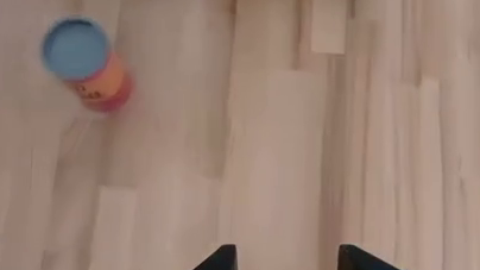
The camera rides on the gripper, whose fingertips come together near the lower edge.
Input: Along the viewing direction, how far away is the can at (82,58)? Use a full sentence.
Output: The estimated depth of the can at (82,58) from the camera is 37.3 cm.
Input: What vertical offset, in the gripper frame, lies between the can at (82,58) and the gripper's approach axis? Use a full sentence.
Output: In the gripper's frame, the can at (82,58) sits relative to its pointing line, up or down, at 4.6 cm up.
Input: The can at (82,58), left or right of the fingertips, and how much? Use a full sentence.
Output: The horizontal offset in the image from the tool tip to the can at (82,58) is 17.8 cm to the left.
